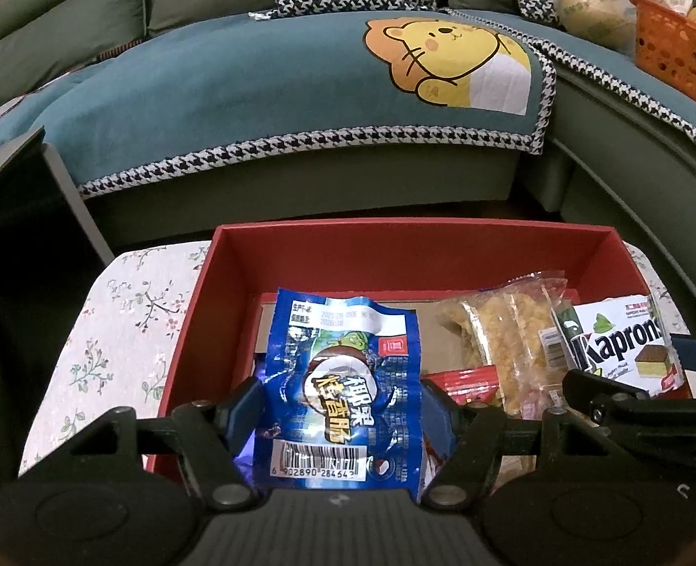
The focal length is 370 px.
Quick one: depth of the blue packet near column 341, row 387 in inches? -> Roughly 5.5 inches.
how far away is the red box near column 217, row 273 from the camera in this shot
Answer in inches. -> Roughly 8.4 inches.
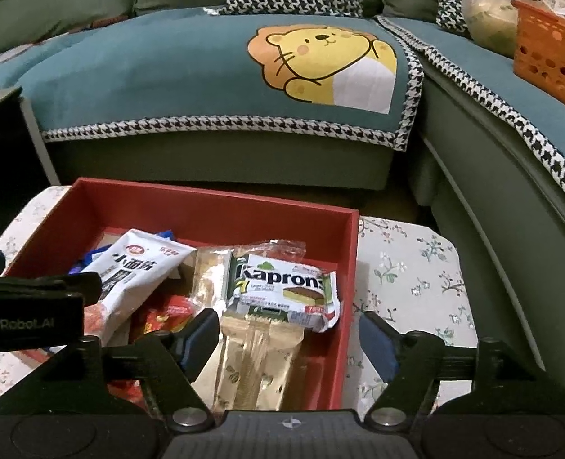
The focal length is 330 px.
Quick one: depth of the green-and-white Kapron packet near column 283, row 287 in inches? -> Roughly 8.7 inches.
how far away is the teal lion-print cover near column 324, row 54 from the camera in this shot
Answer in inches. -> Roughly 17.5 inches.
